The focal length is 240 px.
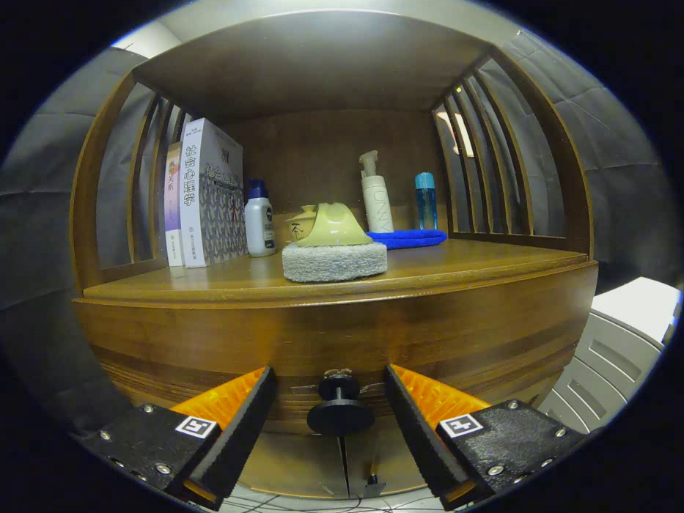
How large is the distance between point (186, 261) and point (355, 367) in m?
0.264

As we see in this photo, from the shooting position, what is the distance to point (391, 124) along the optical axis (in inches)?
18.39

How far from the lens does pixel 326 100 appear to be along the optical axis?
1.351 feet

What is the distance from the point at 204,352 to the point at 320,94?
53.0cm

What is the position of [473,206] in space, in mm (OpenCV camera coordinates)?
(244, -108, 387)

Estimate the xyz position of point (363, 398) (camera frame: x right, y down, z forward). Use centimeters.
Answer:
(1.7, 11.5, 14.2)

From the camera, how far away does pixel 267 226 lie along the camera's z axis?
356 mm

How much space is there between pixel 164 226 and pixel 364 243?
332mm

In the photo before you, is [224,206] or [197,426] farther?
[224,206]

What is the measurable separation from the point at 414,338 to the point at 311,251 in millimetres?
93

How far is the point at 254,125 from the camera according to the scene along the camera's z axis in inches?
17.82

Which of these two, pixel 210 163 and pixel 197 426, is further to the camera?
pixel 210 163

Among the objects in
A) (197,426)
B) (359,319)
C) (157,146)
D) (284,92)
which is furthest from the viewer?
(284,92)

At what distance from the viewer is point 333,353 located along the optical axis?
0.138 m

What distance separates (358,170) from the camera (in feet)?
1.568

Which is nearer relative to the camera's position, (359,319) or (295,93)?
(359,319)

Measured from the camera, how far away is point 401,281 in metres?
0.144

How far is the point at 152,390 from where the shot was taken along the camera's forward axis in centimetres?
13.4

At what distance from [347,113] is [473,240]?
414 millimetres

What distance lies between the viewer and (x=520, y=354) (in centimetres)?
14.7

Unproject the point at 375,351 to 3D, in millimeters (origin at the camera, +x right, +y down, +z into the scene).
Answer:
(22, 68, 140)

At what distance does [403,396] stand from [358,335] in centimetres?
5.2

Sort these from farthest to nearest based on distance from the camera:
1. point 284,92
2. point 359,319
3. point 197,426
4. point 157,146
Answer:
1. point 284,92
2. point 157,146
3. point 359,319
4. point 197,426
